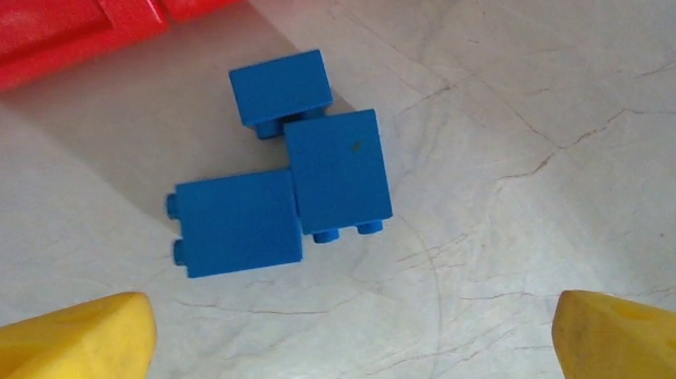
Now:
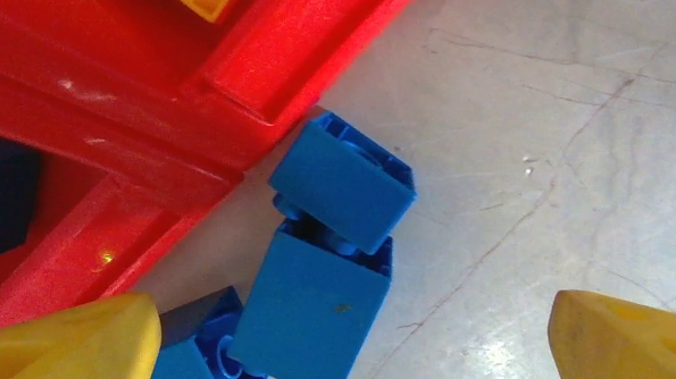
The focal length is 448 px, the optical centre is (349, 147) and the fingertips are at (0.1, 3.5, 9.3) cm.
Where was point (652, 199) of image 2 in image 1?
[439, 172]
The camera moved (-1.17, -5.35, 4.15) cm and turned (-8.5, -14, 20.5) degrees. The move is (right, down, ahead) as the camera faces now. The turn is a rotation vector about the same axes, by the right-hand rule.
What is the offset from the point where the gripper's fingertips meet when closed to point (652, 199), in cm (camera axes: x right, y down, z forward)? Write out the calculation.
Same point in image 1: (439, 172)
Lens distortion: small
With the camera's turn undone = (439, 172) rotated by (8.5, 14, -20.5) degrees = (551, 49)
Shift in y = 49 - 199 = -150 px
Pixels from centre = 49 - 147 = -98 px
Depth = (focal length * move down - pixels from centre * move ahead) / shift = (448 * (-5.35) - (-98) * 4.15) / (-150) = (-2396.8 - (-406.7)) / (-150) = -1990.1 / (-150) = 13.3 cm
Right of the camera = (x - centre x) * depth / focal length = (652 - 349) * 13.3 / 448 = 9.0 cm
Down from the camera = (y - centre y) * depth / focal length = (199 - 147) * 13.3 / 448 = 1.5 cm
Offset = (right, down, depth) - fingertips = (9.0, 1.5, 13.3) - (0.1, 3.5, 9.3) = (8.9, -2.0, 4.0) cm
If I closed now, would that point be between the fingertips? no
